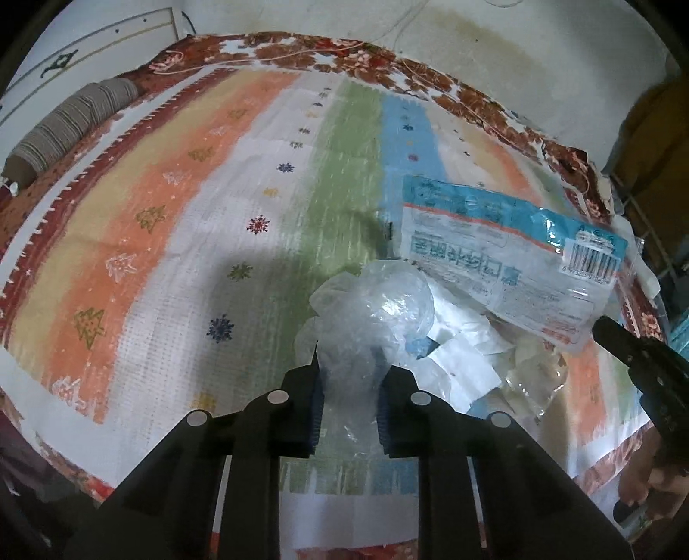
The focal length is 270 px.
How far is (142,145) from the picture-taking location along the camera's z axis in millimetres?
282

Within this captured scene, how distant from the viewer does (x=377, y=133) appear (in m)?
0.426

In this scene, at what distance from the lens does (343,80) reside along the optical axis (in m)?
0.557

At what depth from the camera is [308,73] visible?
1.790ft

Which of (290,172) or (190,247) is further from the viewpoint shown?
(290,172)

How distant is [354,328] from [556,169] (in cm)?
112.3

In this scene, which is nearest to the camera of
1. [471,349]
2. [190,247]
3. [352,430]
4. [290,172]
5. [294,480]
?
[352,430]

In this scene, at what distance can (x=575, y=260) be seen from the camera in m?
0.130

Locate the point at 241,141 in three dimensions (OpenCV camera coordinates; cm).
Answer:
(-15.9, -21.1, 32.7)

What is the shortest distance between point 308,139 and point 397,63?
2.262ft

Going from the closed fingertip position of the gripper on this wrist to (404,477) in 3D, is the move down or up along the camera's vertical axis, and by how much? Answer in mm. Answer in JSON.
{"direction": "down", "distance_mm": 117}

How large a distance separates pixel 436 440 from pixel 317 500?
14.9cm

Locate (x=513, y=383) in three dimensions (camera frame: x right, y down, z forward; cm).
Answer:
(15.1, 9.0, 19.7)

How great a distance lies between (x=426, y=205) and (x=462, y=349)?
114 mm

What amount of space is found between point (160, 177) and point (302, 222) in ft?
0.673

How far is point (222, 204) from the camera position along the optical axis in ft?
0.845

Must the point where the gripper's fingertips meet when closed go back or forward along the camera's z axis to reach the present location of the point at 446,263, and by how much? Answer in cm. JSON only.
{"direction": "forward", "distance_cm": 5.4}

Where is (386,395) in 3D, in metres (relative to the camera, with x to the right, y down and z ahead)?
(0.012, 0.035, 0.079)

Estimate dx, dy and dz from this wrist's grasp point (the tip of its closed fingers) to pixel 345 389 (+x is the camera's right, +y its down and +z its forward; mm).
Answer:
(-1, 4, -37)

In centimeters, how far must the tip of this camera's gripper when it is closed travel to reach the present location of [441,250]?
10.5

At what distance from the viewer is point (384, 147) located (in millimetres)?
405

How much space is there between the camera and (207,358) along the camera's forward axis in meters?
0.176

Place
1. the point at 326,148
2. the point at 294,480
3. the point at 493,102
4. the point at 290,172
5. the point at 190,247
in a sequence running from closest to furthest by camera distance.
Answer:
the point at 294,480 < the point at 190,247 < the point at 290,172 < the point at 326,148 < the point at 493,102

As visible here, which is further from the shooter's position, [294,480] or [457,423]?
[294,480]

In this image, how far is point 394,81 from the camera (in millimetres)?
638

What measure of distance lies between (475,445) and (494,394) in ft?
0.673

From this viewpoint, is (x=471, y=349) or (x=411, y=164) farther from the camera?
(x=411, y=164)
